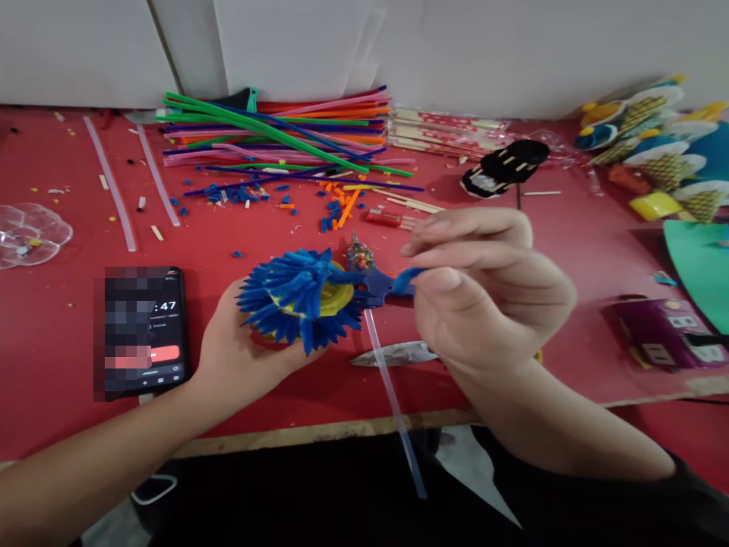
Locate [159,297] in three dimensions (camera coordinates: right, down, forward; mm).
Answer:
(-202, 32, 192)

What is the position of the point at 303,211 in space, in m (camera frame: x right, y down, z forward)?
(-0.080, -0.108, 0.309)

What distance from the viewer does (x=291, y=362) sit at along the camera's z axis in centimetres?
15.9

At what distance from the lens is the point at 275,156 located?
1.064 ft

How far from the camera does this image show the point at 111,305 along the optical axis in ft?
0.56

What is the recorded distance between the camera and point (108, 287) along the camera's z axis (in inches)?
6.66

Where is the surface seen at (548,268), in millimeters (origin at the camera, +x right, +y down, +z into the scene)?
(74, -3, 131)

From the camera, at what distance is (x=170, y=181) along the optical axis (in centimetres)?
25.7

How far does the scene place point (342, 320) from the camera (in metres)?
0.16

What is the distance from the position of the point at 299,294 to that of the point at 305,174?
30.0cm

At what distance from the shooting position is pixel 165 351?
0.18 meters

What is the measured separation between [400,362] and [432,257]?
207 mm

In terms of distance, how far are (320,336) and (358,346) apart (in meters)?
0.13

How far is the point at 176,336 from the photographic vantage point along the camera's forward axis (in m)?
0.19

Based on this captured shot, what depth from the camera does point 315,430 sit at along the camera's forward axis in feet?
0.71
